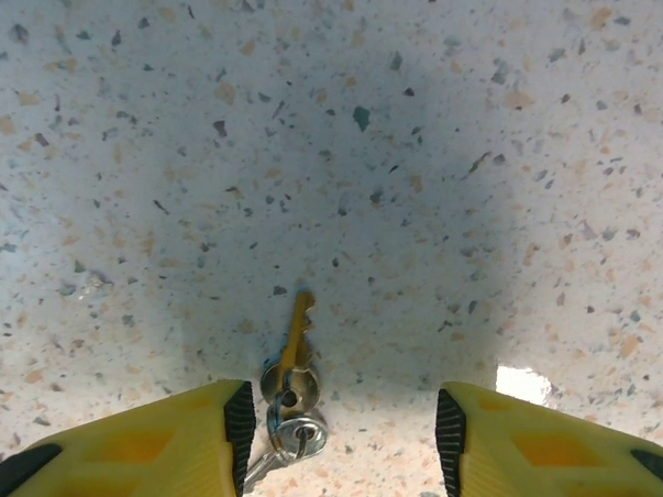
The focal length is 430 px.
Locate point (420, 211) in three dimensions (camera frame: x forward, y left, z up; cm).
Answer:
(8.7, -1.8, 0.8)

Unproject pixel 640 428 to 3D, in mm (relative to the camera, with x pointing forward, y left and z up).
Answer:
(99, -73, -42)

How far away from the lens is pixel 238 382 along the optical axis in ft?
0.287

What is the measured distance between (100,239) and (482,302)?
0.273 ft

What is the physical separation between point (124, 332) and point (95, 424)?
0.098 ft

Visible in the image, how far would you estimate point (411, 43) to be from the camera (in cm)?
7.9

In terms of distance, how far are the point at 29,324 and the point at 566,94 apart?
125 millimetres

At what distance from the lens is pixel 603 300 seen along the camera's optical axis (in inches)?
3.58

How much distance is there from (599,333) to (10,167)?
13.1cm

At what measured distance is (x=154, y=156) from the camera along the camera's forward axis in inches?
3.40

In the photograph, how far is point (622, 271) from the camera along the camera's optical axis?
89mm

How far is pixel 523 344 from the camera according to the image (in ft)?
0.310

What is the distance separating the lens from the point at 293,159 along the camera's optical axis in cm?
8.6

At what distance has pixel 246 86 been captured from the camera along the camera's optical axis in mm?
82

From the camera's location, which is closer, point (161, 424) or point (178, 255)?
point (161, 424)

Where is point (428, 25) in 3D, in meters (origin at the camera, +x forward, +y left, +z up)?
(0.078, -0.018, 0.041)

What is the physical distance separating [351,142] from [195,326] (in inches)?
2.08

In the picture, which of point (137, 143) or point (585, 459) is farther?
point (137, 143)

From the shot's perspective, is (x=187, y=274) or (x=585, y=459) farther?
(x=187, y=274)

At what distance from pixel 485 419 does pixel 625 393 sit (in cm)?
4.9

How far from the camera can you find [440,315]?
0.093 meters
